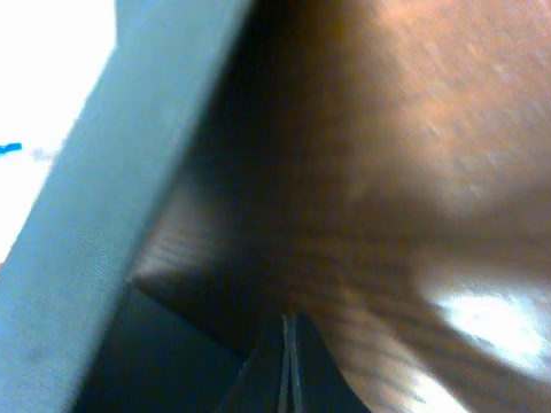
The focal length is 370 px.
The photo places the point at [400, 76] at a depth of three inches.
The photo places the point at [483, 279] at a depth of three inches.
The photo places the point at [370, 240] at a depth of four inches.
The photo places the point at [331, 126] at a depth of four inches.
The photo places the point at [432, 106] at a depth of three inches.
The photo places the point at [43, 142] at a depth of forty inches.
